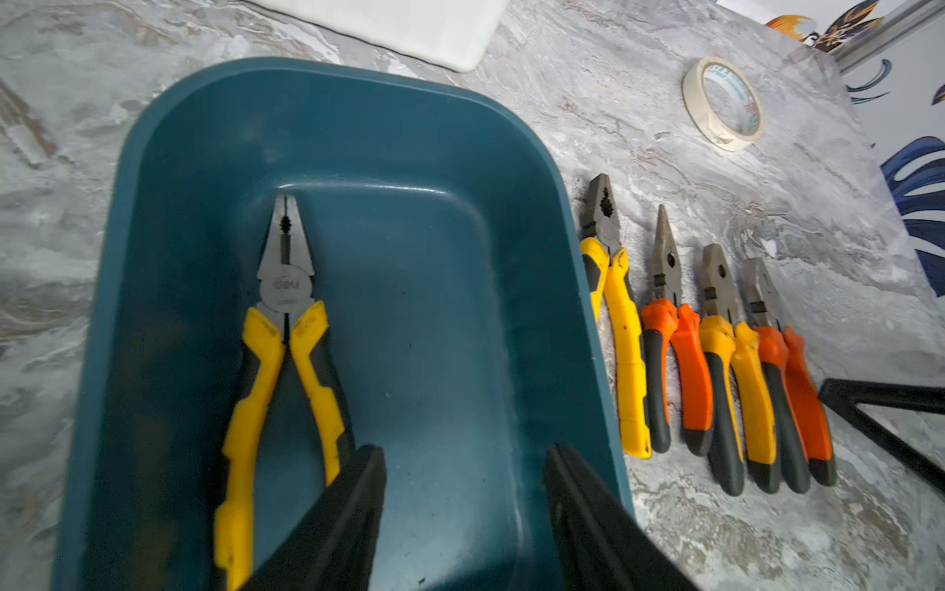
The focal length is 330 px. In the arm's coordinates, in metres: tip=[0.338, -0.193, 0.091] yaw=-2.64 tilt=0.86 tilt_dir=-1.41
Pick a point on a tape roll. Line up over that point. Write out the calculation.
Tape roll: at (713, 68)
Spot straight below the gripper: (413, 438)
Gap right in the image ≈ 0.301 m
Gap up in the image ≈ 0.322 m
Image right, in the arm's axes = (cos(yaw), sin(yaw)) = (cos(-2.64), sin(-2.64)) = (-0.877, -0.481)
Image up, in the arm's axes = (-sin(yaw), cos(yaw)) = (0.481, -0.877)
Move = gap right × image right + gap up × image up = 0.301 × (-0.877, -0.481) + 0.322 × (0.481, -0.877) = (-0.109, -0.427) m
Goal = tip + move = (0.338, -0.193) + (-0.109, -0.427) = (0.229, -0.620) m
Length of the move = √((-0.109)² + (-0.427)²) = 0.441 m
Lined up before moving (within 0.02 m)? 0.441 ≥ 0.02, so no
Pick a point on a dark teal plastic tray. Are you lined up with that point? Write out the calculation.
Dark teal plastic tray: at (421, 177)
Spot straight below the gripper: (413, 438)
Gap right in the image ≈ -0.004 m
Gap up in the image ≈ 0.131 m
Image right, in the arm's axes = (cos(yaw), sin(yaw)) = (cos(-2.64), sin(-2.64)) = (-0.877, -0.481)
Image up, in the arm's axes = (-sin(yaw), cos(yaw)) = (0.481, -0.877)
Move = gap right × image right + gap up × image up = -0.004 × (-0.877, -0.481) + 0.131 × (0.481, -0.877) = (0.067, -0.113) m
Goal = tip + move = (0.338, -0.193) + (0.067, -0.113) = (0.405, -0.306) m
Length of the move = √(0.067² + (-0.113)²) = 0.131 m
Lined up (within 0.02 m)? 0.131 ≥ 0.02, so no
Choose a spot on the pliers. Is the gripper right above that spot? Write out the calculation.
Pliers: at (605, 255)
Spot straight below the gripper: (413, 438)
Gap right in the image ≈ 0.120 m
Gap up in the image ≈ 0.101 m
Image right, in the arm's axes = (cos(yaw), sin(yaw)) = (cos(-2.64), sin(-2.64)) = (-0.877, -0.481)
Image up, in the arm's axes = (-sin(yaw), cos(yaw)) = (0.481, -0.877)
Move = gap right × image right + gap up × image up = 0.120 × (-0.877, -0.481) + 0.101 × (0.481, -0.877) = (-0.057, -0.146) m
Goal = tip + move = (0.338, -0.193) + (-0.057, -0.146) = (0.281, -0.339) m
Length of the move = √((-0.057)² + (-0.146)²) = 0.157 m
Lined up (within 0.02 m)? 0.157 ≥ 0.02, so no
